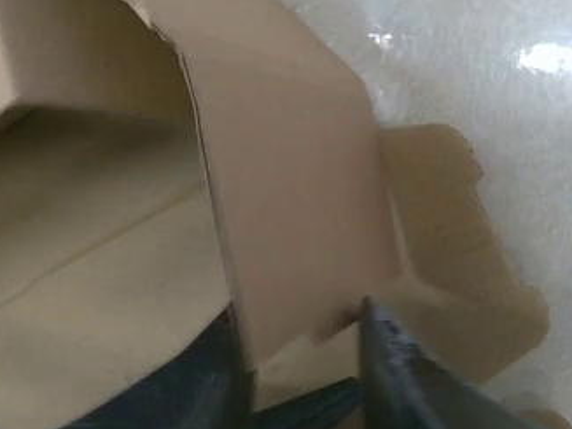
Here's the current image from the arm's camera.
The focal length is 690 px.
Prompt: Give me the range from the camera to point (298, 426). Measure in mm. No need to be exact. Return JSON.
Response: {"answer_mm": 183}

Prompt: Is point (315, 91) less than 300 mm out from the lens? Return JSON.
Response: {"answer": true}

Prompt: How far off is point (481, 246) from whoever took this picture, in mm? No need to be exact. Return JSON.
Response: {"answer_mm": 181}

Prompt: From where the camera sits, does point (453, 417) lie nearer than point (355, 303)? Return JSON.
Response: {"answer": true}

